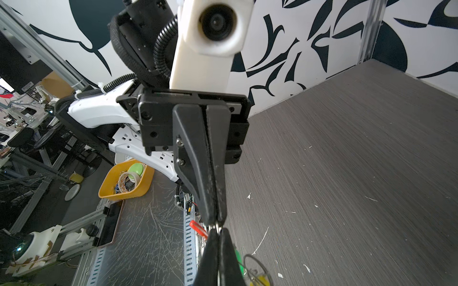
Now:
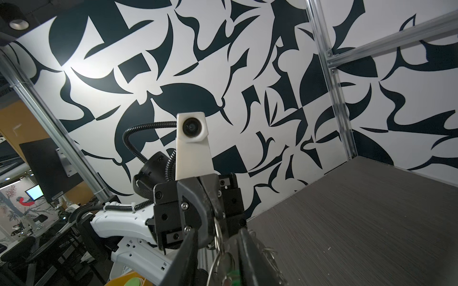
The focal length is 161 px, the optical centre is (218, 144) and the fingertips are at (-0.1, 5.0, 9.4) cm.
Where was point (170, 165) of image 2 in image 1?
[163, 46]
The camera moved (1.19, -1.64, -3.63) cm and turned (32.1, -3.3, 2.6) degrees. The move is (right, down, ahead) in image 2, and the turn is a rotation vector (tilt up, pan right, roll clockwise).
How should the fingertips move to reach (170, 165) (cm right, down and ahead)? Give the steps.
Same point in image 1: (163, 46)
Lens distortion: small, but non-square pixels can throw off triangulation
Estimated depth ≈ 23.5 cm
Right of the camera ≈ -6.9 cm
Down from the camera ≈ 2.9 cm
Offset = (right, down, depth) - fingertips = (-6.9, 2.9, 23.5) - (-0.1, 5.0, 9.4) = (-6.8, -2.1, 14.1) cm
Would closing now pinch that exact spot? no
